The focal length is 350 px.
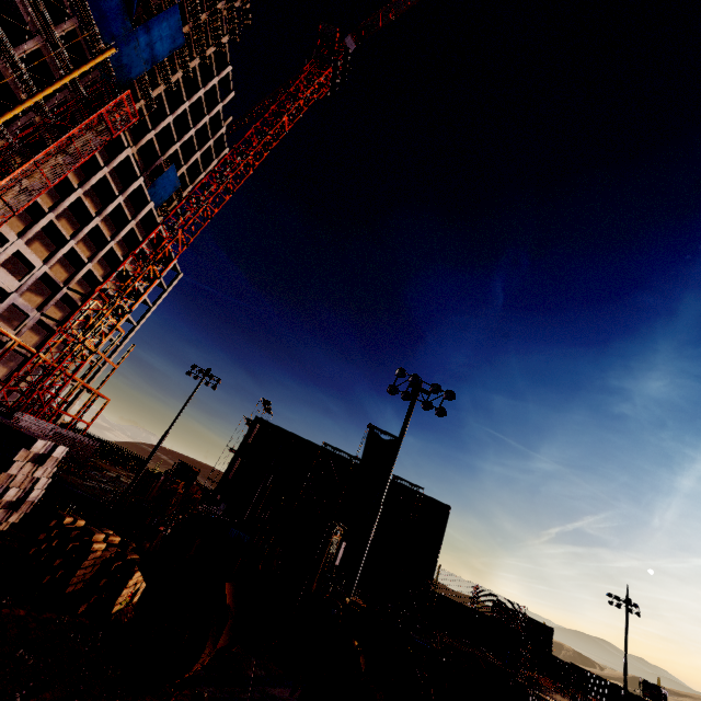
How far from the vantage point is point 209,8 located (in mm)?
47688

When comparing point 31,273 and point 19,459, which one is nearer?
point 19,459

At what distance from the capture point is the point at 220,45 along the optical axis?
168 feet

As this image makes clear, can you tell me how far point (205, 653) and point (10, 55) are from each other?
134 ft

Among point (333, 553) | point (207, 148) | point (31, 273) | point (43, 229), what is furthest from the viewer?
point (207, 148)

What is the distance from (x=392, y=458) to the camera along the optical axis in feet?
48.0

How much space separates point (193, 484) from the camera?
1398 inches

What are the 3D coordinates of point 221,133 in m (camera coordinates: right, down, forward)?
(-23.33, -39.41, 63.53)

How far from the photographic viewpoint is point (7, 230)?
3247 cm

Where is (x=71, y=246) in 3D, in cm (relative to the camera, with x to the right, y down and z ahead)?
(-3196, -1187, 4019)

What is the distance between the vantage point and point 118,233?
44938 mm

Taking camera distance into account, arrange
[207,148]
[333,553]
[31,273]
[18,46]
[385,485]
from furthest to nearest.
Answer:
1. [207,148]
2. [31,273]
3. [18,46]
4. [385,485]
5. [333,553]

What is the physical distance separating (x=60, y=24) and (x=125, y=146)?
1200 centimetres

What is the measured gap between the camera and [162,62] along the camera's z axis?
43.8 meters

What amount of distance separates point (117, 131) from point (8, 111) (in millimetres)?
9807

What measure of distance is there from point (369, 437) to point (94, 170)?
42217 mm

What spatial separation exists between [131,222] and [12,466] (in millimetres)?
45112

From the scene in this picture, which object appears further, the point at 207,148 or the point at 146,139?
the point at 207,148

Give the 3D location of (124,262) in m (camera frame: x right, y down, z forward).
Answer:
(-23.05, -8.99, 35.72)

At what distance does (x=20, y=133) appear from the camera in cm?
3288

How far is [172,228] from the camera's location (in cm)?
3847

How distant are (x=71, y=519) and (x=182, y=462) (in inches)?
984

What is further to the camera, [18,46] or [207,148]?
[207,148]
